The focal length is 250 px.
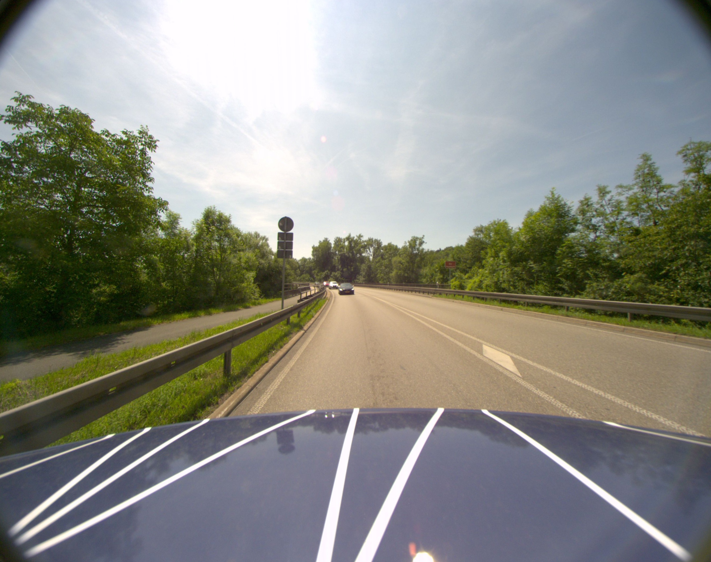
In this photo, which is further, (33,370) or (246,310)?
(246,310)

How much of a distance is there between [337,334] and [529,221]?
14160mm

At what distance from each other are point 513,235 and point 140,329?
1969 centimetres

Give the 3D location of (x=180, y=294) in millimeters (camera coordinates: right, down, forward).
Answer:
(-8206, 483, 11590)

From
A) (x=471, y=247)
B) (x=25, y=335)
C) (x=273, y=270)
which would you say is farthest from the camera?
(x=273, y=270)

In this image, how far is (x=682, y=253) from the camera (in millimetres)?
7956

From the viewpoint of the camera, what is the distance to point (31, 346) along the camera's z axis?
239 inches

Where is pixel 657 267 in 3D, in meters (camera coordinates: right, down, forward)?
(10.62, -0.56, 8.82)

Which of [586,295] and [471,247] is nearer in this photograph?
[586,295]

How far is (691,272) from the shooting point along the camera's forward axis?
7693 mm

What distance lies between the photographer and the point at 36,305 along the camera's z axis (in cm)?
745

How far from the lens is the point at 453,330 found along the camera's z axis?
8138mm

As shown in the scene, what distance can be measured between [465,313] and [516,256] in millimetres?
7814

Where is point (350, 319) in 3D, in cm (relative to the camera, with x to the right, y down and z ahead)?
(-27, 159, 1120)

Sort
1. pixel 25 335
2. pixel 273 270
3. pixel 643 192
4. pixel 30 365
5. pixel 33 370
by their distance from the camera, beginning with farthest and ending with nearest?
1. pixel 273 270
2. pixel 643 192
3. pixel 25 335
4. pixel 30 365
5. pixel 33 370

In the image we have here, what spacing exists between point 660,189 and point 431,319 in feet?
45.8

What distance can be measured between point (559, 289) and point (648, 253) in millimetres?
3218

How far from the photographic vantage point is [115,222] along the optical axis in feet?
32.7

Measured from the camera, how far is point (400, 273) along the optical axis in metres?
47.8

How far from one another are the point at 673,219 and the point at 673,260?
140 cm

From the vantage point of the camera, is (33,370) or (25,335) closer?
(33,370)

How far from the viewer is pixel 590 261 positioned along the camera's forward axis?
1232 centimetres

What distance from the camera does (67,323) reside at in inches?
335
